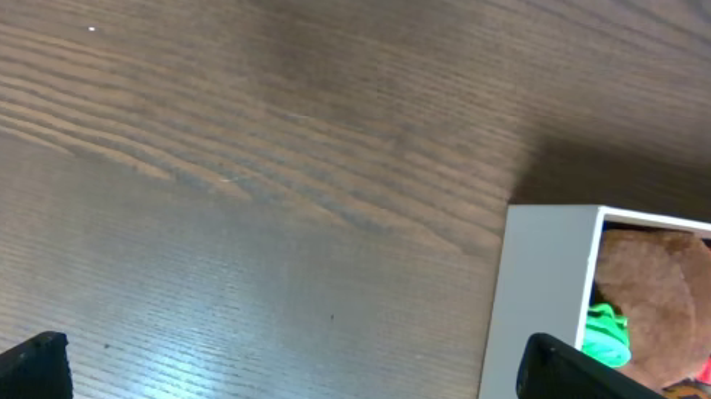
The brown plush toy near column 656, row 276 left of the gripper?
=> No.
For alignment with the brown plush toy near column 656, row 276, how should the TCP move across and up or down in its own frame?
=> Right 21.9 cm, down 9.5 cm.
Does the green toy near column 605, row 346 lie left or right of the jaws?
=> Right.
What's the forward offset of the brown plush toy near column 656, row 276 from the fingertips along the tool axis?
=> 15.7 cm.
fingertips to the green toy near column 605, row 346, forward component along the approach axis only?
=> 13.9 cm.
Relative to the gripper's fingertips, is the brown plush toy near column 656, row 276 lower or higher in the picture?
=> Higher.
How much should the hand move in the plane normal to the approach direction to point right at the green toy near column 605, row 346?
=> Right 19.0 cm, down 13.2 cm.
